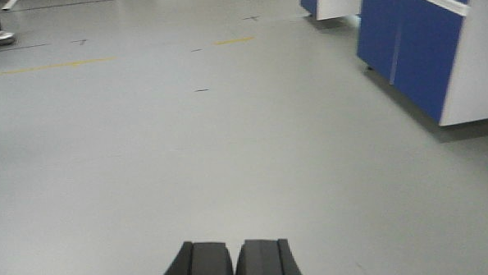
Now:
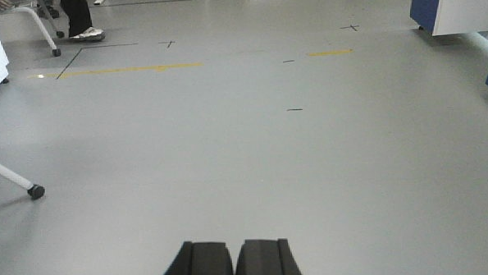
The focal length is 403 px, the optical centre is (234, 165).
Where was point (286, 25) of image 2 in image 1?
[194, 19]
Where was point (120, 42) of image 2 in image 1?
[32, 43]
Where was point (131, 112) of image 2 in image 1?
[48, 105]
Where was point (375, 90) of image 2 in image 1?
[271, 69]
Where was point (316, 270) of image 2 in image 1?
[217, 210]
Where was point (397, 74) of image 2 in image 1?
[289, 54]
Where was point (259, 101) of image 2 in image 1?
[170, 85]
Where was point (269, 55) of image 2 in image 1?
[179, 46]
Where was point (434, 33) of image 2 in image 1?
[318, 17]
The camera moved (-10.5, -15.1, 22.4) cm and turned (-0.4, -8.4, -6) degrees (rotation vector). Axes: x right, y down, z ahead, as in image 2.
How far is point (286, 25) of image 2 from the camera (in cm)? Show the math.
In image 1: (194, 19)
Lens distortion: small
Without the rotation = (194, 19) rotated by (0.4, 8.4, 6) degrees = (269, 16)
Parallax in x = 269 - 286 = -17 px
Pixels from centre = 269 - 234 = 35 px
Depth = (focal length · move right - pixels from centre · move ahead) / parallax = (403 · (-10.5) - 35 · 22.4) / (-17) = (-4231.5 - 784) / (-17) = -5015.5 / (-17) = 295.0 cm
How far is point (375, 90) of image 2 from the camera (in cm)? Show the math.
In image 1: (271, 69)
Lens distortion: small
Without the rotation = (271, 69) rotated by (0.4, 8.4, 6) degrees = (342, 71)
Parallax in x = 342 - 375 = -33 px
Pixels from centre = 342 - 234 = 108 px
Depth = (focal length · move right - pixels from centre · move ahead) / parallax = (403 · (-10.5) - 108 · 22.4) / (-33) = (-4231.5 - 2419.2) / (-33) = -6650.7 / (-33) = 201.5 cm
